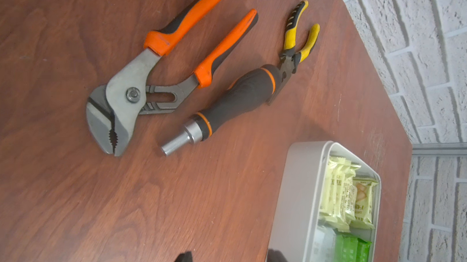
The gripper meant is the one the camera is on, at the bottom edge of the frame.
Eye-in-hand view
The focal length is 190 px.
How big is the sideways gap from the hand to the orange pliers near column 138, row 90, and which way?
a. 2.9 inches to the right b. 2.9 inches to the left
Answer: b
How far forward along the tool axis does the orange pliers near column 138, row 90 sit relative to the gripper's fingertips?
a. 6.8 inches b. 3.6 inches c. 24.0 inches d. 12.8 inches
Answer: b
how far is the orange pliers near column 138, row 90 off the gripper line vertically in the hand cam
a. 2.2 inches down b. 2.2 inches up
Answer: b
